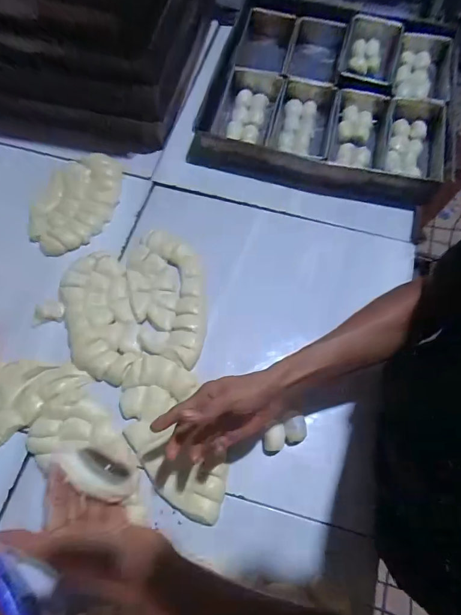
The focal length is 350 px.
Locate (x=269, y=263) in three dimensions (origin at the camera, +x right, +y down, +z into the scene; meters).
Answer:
(0.072, -0.074, 0.673)

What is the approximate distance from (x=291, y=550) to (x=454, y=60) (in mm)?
1038

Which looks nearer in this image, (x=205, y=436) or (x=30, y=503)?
(x=205, y=436)

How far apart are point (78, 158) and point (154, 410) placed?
0.528 metres

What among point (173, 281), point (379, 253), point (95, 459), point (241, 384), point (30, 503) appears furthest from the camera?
point (379, 253)

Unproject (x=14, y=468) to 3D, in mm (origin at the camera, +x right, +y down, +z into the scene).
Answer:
(-306, 229, 466)

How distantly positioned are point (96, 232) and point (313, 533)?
0.597m

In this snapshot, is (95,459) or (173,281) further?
(173,281)

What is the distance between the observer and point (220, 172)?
73.1cm

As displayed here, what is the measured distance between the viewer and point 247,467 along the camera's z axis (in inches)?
18.54

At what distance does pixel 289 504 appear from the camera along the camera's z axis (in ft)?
1.485

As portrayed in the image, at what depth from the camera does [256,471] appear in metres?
0.470

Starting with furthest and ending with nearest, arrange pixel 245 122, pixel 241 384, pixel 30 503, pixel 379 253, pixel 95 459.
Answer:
pixel 245 122 → pixel 379 253 → pixel 30 503 → pixel 241 384 → pixel 95 459

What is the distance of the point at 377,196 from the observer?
0.705m

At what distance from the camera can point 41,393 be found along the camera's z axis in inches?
19.91

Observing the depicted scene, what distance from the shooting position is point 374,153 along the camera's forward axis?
751 millimetres

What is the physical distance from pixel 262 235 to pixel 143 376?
13.19 inches

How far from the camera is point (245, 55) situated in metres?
0.914

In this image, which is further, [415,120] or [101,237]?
[415,120]

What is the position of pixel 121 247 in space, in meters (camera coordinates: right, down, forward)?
(-0.193, -0.099, 0.644)

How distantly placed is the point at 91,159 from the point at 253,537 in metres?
0.703

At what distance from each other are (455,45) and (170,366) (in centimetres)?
96.0

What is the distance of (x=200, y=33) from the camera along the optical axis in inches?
32.59
